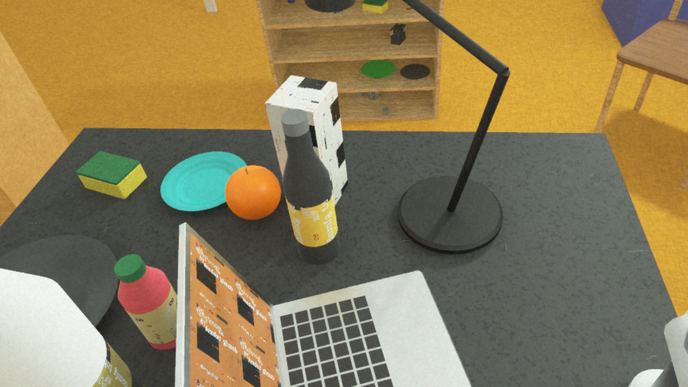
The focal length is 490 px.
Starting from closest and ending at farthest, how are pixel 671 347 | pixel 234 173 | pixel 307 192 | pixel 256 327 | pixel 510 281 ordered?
pixel 671 347
pixel 256 327
pixel 307 192
pixel 510 281
pixel 234 173

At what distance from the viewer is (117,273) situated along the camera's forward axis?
1.731ft

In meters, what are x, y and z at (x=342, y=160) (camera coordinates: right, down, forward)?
(-0.003, -0.050, 0.748)

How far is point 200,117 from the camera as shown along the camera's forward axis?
2.639 metres

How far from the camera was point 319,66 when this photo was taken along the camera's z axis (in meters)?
2.540

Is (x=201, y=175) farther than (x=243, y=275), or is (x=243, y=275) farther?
(x=201, y=175)

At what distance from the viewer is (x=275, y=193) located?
28.58 inches

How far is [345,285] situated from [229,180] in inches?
9.22

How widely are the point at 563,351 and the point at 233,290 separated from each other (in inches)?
15.07

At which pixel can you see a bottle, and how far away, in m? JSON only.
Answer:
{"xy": [308, 193], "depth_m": 0.588}

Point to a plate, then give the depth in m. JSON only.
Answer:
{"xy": [200, 180], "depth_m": 0.831}

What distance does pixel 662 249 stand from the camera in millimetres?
1755

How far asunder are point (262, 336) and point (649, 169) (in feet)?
6.730

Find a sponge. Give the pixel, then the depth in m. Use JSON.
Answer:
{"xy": [111, 174], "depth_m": 0.809}

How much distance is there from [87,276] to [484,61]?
60.5 cm

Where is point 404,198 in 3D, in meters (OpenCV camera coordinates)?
(0.091, 0.008, 0.737)

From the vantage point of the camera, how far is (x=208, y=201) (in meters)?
0.787

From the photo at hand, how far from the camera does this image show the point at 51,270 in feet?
2.347

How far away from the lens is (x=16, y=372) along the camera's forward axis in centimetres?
35.5

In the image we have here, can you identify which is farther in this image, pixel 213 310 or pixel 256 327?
pixel 256 327
